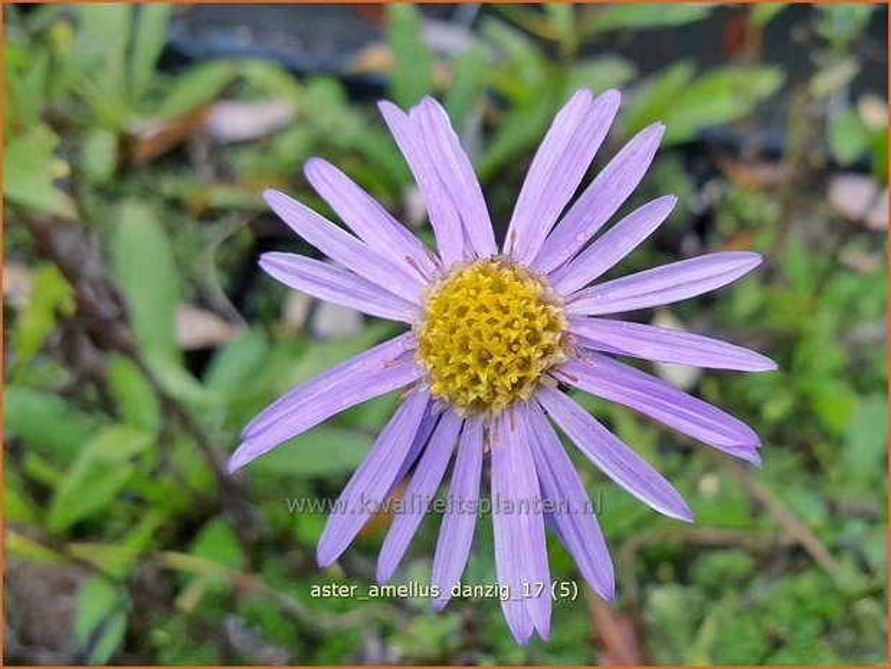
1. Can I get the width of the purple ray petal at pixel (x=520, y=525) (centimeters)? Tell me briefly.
Around 0.4 cm, I'd say.
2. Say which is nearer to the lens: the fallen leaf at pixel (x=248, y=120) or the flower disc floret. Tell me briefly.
It looks like the flower disc floret is nearer.
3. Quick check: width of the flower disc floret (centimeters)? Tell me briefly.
Best guess: 1.3 cm.
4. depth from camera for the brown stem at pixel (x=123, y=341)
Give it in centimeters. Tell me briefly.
About 15.4 cm.
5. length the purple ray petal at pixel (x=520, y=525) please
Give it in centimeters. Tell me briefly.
I'd say 1.9 cm.
